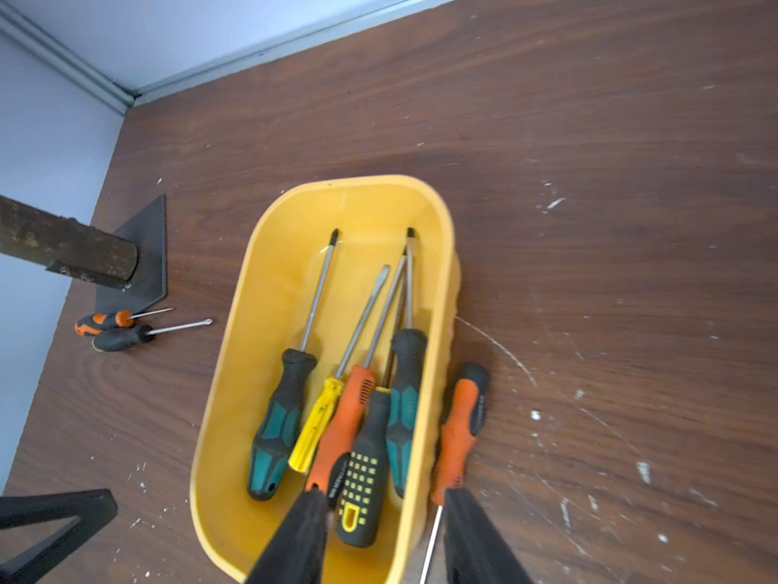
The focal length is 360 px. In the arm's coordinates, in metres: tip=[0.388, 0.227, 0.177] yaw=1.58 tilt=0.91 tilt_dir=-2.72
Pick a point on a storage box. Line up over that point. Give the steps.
Storage box: at (228, 384)
Spot straight below the gripper: (486, 474)
Gap right in the image ≈ -0.173 m
Gap up in the image ≈ 0.056 m
Image right, in the arm's axes = (cos(yaw), sin(yaw)) = (cos(1.58), sin(1.58)) = (-0.009, 1.000)
Image up, in the arm's axes = (-sin(yaw), cos(yaw)) = (-1.000, -0.009)
Move = gap right × image right + gap up × image up = -0.173 × (-0.009, 1.000) + 0.056 × (-1.000, -0.009) = (-0.054, -0.174) m
Goal = tip + move = (0.388, 0.227) + (-0.054, -0.174) = (0.334, 0.053) m
Distance to move = √((-0.054)² + (-0.174)²) = 0.182 m
Already lined up (within 0.02 m)? 0.182 ≥ 0.02, so no
